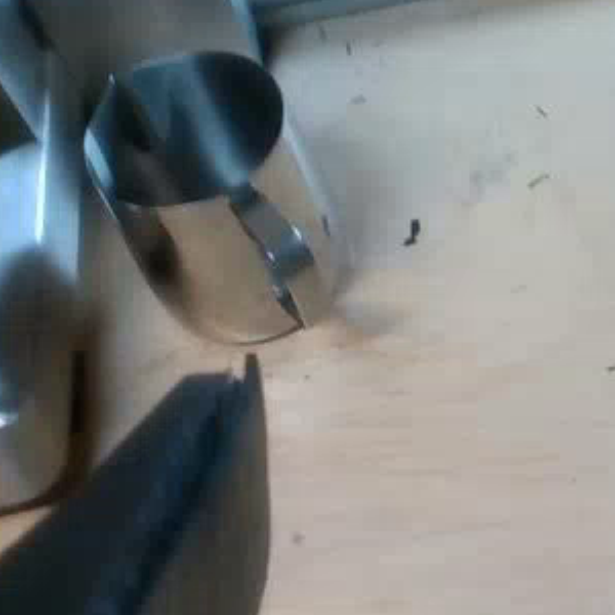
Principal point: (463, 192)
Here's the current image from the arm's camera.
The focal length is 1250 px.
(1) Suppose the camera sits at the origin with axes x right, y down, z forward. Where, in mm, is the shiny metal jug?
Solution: (-77, 19, 438)
